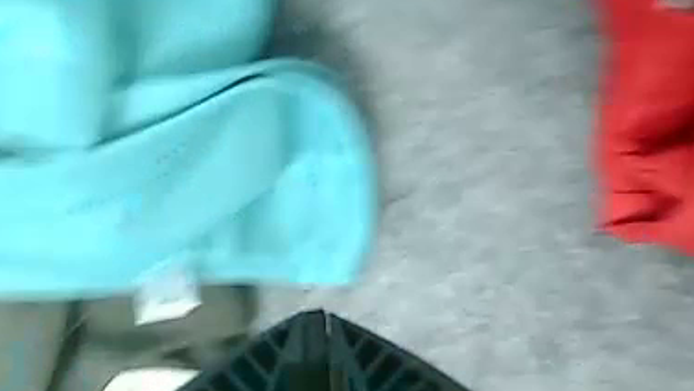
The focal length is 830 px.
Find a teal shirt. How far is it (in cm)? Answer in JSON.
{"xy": [43, 111], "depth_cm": 18.8}
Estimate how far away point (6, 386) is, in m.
0.232
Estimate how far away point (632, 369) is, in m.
0.255
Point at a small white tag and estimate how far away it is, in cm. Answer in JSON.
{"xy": [170, 296], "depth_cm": 22.6}
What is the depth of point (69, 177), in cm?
19.6
